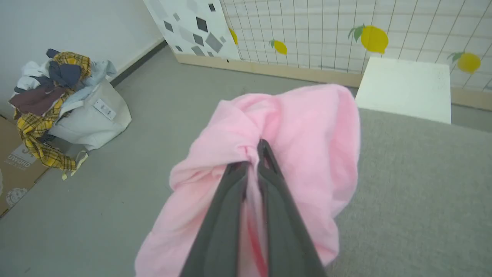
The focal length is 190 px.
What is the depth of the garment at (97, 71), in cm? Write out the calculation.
True size ≈ 9.0 cm
Edges: (92, 61), (101, 79)
Size in pixels = √((101 − 92)² + (79 − 61)²) = 20 px
Depth = focal length × true size ÷ size in pixels = 190 × 9.0 ÷ 20 = 85.5 cm
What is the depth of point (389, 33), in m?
0.545
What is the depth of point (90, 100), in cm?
84.1
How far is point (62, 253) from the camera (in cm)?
66.1
